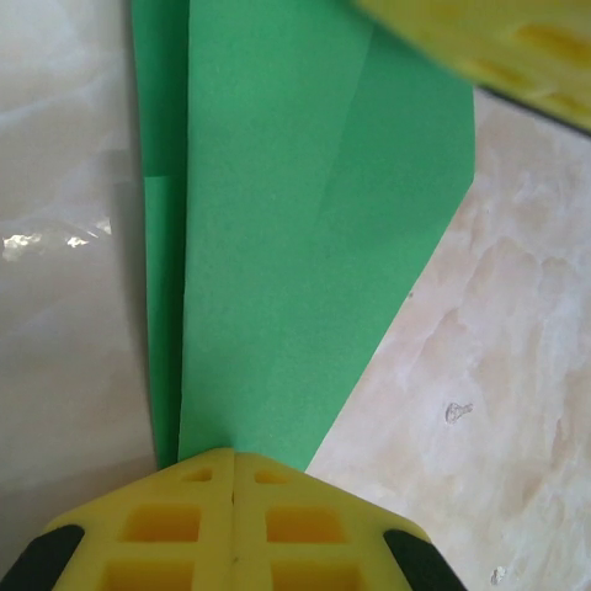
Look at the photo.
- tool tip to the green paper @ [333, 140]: 0.070 m
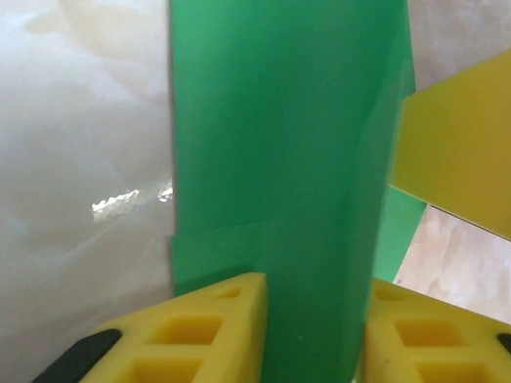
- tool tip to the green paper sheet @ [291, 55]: 0.064 m
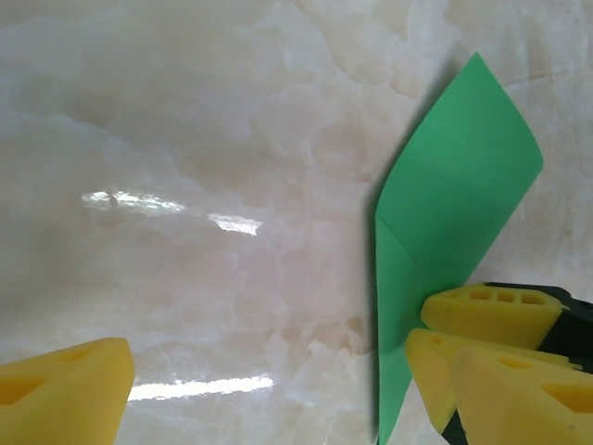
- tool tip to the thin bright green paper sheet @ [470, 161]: 0.164 m
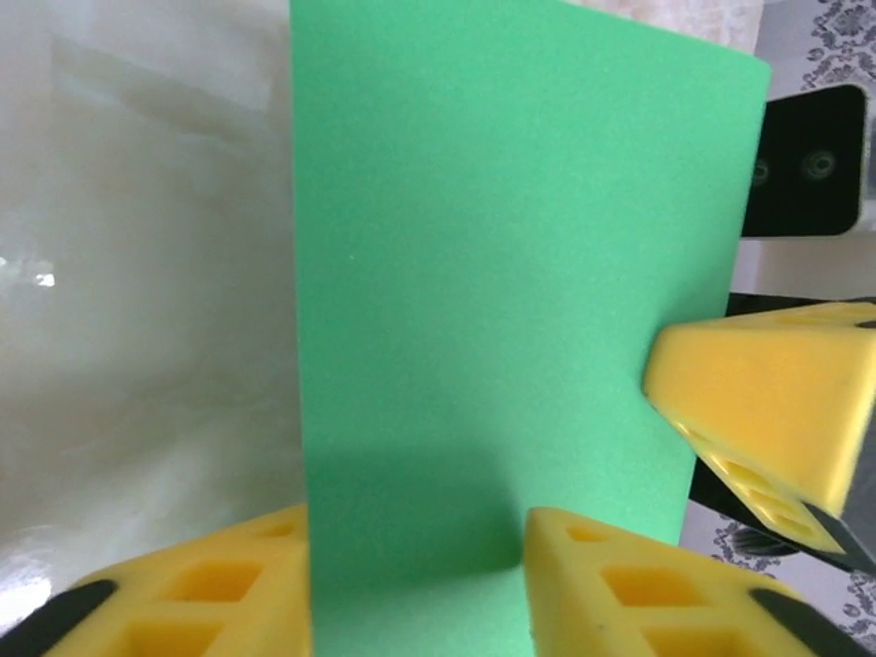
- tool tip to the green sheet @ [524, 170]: 0.061 m
